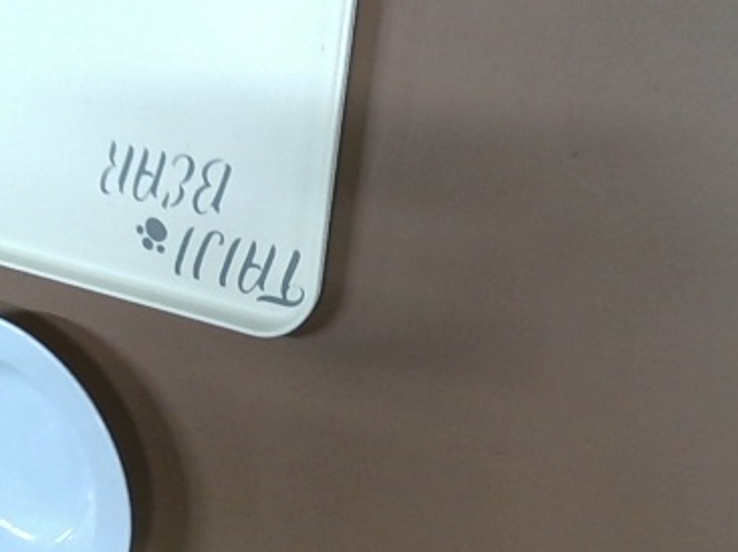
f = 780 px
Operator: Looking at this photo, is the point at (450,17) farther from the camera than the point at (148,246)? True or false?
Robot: False
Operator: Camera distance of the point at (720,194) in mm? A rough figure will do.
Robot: 326 mm
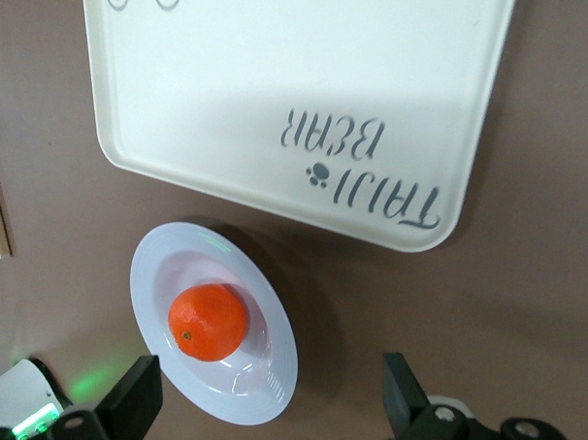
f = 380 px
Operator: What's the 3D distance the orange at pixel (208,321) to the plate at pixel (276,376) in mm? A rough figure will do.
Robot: 81 mm
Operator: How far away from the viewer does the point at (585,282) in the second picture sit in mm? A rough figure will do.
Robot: 220 mm
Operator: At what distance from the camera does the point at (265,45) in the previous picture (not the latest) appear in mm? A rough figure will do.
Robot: 386 mm
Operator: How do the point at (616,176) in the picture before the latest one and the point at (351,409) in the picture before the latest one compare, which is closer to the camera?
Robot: The point at (616,176) in the picture before the latest one
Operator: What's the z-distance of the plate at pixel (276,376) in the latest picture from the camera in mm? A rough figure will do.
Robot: 345 mm
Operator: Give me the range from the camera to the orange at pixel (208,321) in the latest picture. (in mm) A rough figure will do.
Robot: 339 mm
